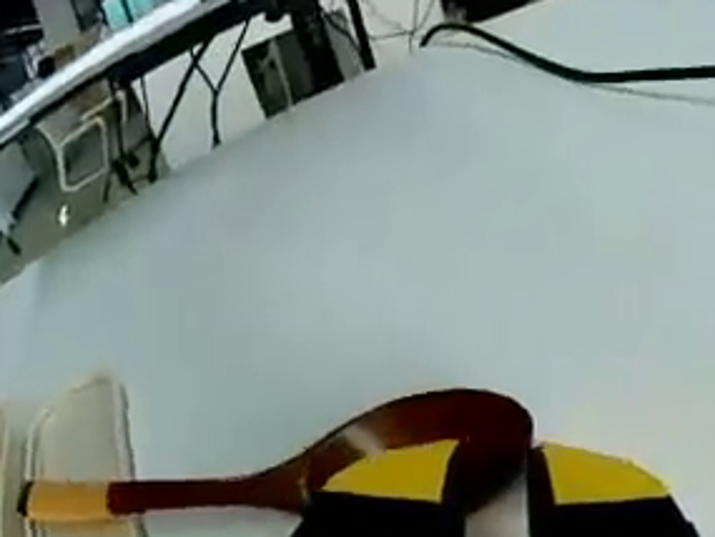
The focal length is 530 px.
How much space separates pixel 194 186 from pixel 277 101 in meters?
1.93

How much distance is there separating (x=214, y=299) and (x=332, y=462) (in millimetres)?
119

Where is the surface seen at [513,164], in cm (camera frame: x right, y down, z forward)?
(7.1, -4.8, 23.4)

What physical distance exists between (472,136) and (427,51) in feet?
0.68

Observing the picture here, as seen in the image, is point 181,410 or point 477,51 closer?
point 181,410

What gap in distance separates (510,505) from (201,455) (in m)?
0.10

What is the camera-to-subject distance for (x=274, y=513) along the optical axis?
13.8 cm

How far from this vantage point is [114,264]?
12.30 inches

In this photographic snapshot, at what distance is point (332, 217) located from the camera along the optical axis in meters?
0.26

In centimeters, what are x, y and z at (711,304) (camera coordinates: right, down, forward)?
(10.2, 1.3, 13.0)

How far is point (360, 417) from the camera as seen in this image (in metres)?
0.14

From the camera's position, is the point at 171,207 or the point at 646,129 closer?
the point at 646,129

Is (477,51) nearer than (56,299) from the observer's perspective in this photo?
No

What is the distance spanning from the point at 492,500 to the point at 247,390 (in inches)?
3.77

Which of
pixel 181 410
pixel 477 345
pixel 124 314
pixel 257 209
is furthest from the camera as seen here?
pixel 257 209

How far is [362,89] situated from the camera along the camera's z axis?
0.41 meters

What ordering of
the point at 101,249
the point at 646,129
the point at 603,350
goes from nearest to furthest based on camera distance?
the point at 603,350 → the point at 646,129 → the point at 101,249

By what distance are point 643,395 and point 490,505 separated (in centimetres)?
4.9

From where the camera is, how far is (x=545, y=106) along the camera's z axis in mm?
273

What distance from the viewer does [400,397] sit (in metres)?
0.15

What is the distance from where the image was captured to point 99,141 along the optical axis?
85.95 inches

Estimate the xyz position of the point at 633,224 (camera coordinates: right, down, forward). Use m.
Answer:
(0.098, -0.015, 0.170)

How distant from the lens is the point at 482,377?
0.15 metres
